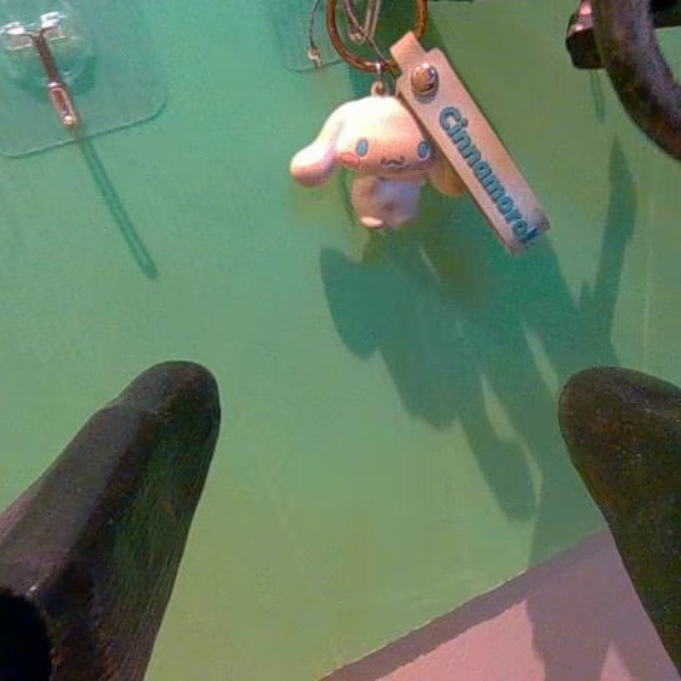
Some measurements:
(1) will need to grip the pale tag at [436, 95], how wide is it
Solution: Around 0.6 inches across.
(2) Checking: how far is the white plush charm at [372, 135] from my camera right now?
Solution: That's 6.8 inches.
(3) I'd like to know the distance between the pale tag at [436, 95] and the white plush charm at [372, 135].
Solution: It comes to 1.0 inches.
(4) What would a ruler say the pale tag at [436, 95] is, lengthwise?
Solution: My estimate is 2.8 inches.
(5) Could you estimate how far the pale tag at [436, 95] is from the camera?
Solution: Depth: 6.1 inches.
